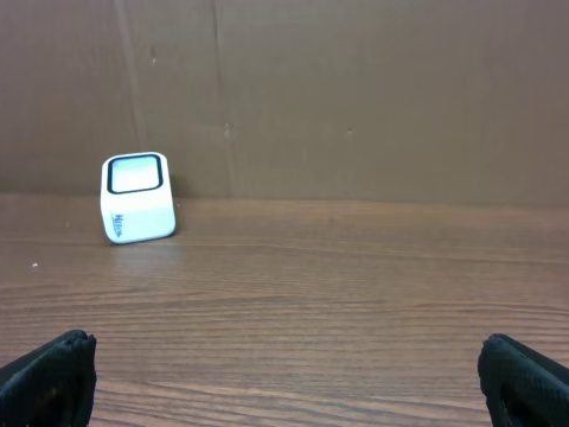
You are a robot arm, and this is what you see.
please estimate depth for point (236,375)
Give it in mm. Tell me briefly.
The z-distance from the camera to point (236,375) is 318 mm.
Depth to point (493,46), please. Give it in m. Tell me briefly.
Relative to the camera, point (493,46) sits at a depth of 0.509 m.
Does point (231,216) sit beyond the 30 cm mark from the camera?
Yes.
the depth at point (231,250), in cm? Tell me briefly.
In camera coordinates, point (231,250) has a depth of 49.8 cm.
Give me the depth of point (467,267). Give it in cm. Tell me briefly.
The camera sees point (467,267) at a depth of 44.7 cm.
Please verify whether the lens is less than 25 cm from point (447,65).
No.
